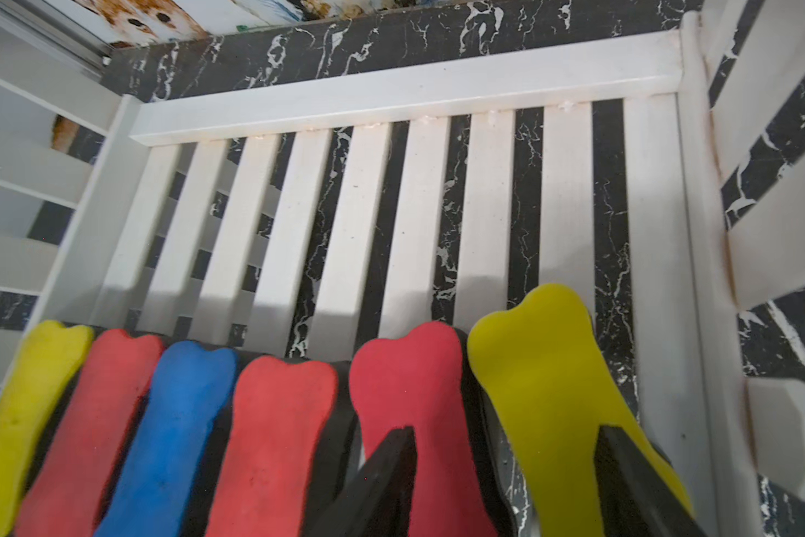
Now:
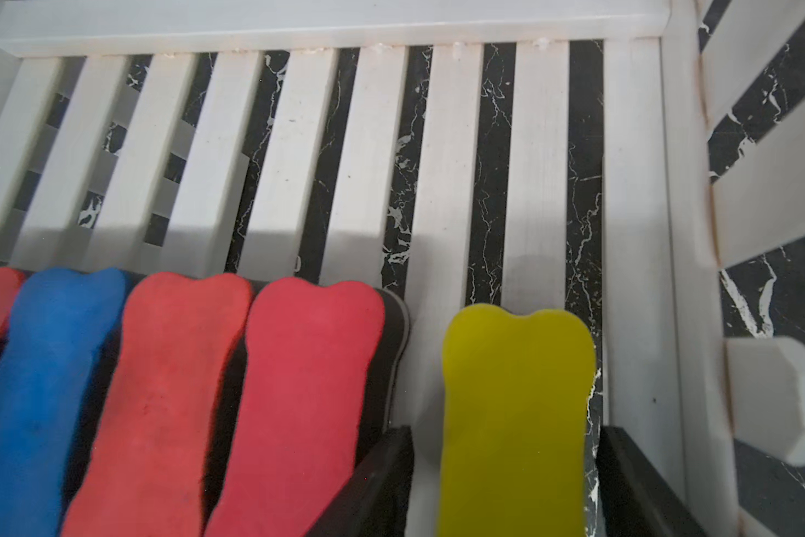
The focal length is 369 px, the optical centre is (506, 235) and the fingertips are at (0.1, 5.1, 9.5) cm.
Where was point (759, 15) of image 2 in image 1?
[761, 74]
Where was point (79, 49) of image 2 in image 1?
[192, 137]
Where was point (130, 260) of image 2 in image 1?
[231, 310]
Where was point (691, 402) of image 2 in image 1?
[718, 439]
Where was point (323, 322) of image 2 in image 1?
[412, 368]
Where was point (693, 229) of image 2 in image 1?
[711, 274]
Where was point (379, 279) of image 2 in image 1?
[429, 315]
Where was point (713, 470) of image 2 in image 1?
[739, 503]
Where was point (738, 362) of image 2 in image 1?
[757, 401]
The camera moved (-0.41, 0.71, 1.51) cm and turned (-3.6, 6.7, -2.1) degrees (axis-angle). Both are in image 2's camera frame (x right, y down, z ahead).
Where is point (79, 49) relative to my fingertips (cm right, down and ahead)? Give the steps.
Match in image 1: (192, 137)
Lens distortion: small, but non-square pixels can throw off triangulation
Estimated depth ≈ 15.6 cm
Right of the camera ≈ -18.1 cm
Down from the camera ≈ -7.4 cm
From the fingertips = (right, down, depth) − fingertips = (-18.1, -7.4, 15.6) − (0.1, 5.1, 9.5) = (-18.2, -12.5, 6.1) cm
Is that point where the fingertips would close? no
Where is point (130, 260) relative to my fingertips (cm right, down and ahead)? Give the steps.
Match in image 1: (231, 310)
Lens distortion: small
Corrected for the turn = (231, 310) rotated by (3.6, -6.7, 2.1) degrees = (158, 281)
Parallax in x = 158 − 130 = 28 px
Pixels from centre = 158 − 506 = -348 px
Depth = (focal length × move right − pixels from centre × move ahead) ÷ parallax = (369 × (-0.41) − (-348) × 1.51) ÷ 28 = (-151.29 − (-525.48)) ÷ 28 = 374.19 ÷ 28 = 13.4 cm
Right of the camera = (x − centre x) × depth ÷ focal length = (130 − 506) × 13.4 ÷ 369 = -13.7 cm
Down from the camera = (y − centre y) × depth ÷ focal length = (260 − 235) × 13.4 ÷ 369 = 0.9 cm
From the fingertips = (right, down, depth) − fingertips = (-13.7, 0.9, 13.4) − (0.1, 5.1, 9.5) = (-13.8, -4.2, 3.9) cm
Is that point where the fingertips would close? no
